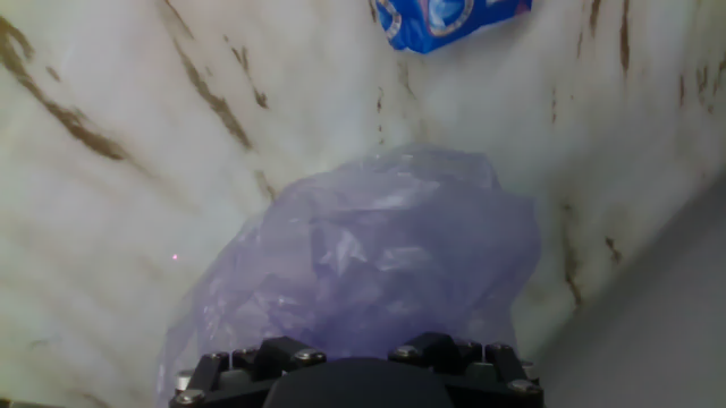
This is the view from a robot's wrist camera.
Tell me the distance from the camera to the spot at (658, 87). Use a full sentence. From where the picture was taken, the spot at (658, 87) is about 379 mm away.
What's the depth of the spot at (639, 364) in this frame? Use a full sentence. Measured from the camera, the spot at (639, 364) is 569 mm away.
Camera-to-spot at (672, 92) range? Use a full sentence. The range from the camera to the spot at (672, 92) is 386 mm.
